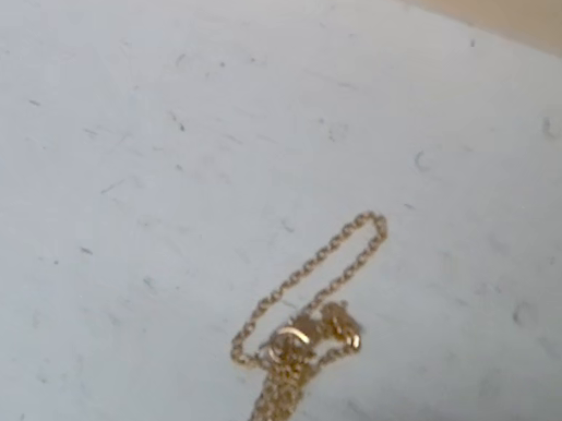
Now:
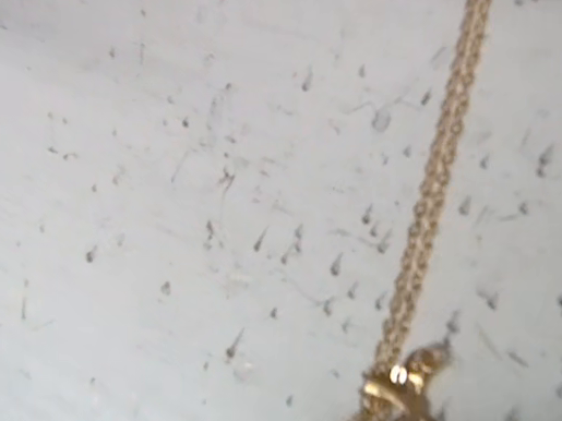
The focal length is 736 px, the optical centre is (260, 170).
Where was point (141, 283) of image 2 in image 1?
out of view
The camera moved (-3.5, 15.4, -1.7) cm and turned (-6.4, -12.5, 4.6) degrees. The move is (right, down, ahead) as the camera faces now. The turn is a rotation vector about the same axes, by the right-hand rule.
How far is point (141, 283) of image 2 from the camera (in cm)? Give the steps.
Same point in image 1: out of view, so can't triangulate
Estimated depth ≈ 14.4 cm
